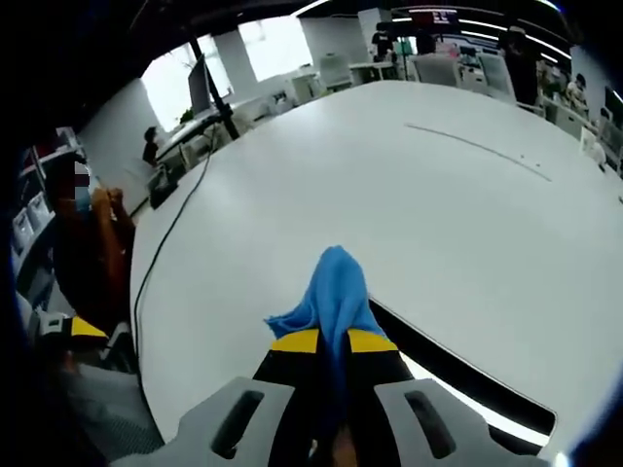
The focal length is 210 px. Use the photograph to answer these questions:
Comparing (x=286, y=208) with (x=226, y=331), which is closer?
(x=226, y=331)

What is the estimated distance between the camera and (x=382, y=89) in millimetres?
593

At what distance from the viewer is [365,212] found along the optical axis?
0.195 metres

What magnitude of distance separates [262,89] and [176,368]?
16.148ft

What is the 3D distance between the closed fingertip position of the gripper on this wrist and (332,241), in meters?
0.075

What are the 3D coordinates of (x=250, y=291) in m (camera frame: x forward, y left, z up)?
(0.167, 0.063, -0.047)

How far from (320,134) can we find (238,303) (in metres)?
0.334

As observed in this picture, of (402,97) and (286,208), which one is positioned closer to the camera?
(286,208)

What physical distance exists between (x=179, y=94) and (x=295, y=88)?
2382 millimetres

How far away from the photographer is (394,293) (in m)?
0.137

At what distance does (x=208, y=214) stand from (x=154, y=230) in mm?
175

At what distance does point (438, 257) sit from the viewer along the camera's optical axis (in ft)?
0.473

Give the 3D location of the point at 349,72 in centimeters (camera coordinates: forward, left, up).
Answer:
(237.9, -40.9, 253.7)

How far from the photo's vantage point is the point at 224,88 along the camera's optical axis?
10.188ft

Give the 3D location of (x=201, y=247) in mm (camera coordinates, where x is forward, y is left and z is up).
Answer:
(226, 152, -12)

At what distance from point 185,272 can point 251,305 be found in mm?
117

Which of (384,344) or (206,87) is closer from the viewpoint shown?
(384,344)

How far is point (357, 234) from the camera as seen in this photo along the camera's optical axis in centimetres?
18.0

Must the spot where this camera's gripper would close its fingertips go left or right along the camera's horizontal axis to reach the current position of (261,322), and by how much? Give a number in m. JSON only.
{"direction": "left", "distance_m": 0.059}

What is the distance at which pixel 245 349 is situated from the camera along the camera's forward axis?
0.132 m

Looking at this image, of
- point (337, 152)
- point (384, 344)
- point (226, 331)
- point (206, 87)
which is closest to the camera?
point (384, 344)

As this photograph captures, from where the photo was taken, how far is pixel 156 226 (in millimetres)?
321

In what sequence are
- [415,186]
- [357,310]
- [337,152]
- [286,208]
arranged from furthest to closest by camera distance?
[337,152] > [286,208] > [415,186] > [357,310]

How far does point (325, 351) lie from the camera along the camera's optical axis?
0.094 meters

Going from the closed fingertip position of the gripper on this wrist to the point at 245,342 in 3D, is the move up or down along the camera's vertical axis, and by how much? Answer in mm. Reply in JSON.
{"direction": "down", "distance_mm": 26}

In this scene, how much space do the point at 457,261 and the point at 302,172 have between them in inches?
8.75

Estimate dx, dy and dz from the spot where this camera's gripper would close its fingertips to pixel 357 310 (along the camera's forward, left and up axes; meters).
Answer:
(-0.019, -0.008, 0.015)
